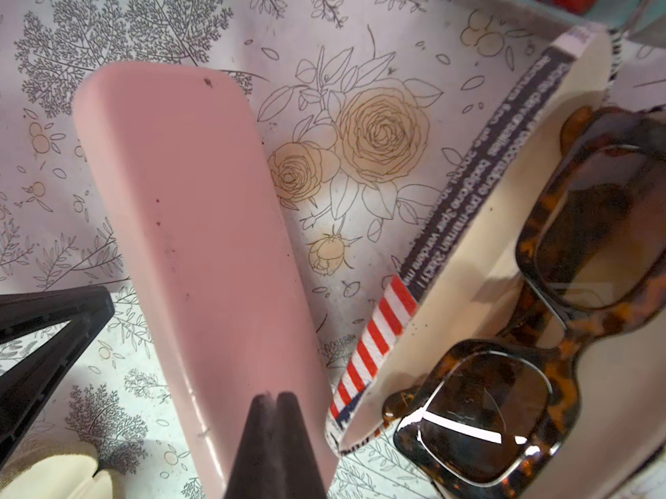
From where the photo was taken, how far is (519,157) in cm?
11.8

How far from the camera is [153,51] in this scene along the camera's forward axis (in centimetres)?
15.5

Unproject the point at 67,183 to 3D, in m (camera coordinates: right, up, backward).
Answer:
(-0.149, 0.034, -0.169)

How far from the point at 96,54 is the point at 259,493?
0.642 feet

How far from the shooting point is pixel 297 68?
158mm

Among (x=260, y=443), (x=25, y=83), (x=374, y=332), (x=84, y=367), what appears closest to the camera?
(x=260, y=443)

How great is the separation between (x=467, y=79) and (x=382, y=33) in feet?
0.137

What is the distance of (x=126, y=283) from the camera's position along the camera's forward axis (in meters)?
0.182

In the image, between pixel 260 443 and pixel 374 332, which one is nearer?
pixel 260 443

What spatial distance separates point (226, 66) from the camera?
157mm

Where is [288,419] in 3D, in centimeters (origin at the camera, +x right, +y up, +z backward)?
(-1.1, -3.7, -8.5)

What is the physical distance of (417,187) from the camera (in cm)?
17.1

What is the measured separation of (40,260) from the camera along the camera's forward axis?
0.179 meters

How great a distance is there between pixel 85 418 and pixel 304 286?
0.540 feet

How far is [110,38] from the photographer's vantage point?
15.3 centimetres

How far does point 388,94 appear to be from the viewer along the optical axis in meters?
0.161

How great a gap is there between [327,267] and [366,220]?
0.096ft

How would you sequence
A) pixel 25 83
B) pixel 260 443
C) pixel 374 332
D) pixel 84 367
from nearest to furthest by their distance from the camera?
pixel 260 443, pixel 374 332, pixel 25 83, pixel 84 367

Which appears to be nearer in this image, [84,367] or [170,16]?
[170,16]

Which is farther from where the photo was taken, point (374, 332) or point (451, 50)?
point (451, 50)

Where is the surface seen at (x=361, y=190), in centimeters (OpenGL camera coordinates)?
(1.2, 2.7, -17.0)

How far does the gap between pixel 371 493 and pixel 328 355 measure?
0.077 meters

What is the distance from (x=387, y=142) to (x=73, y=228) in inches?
6.95
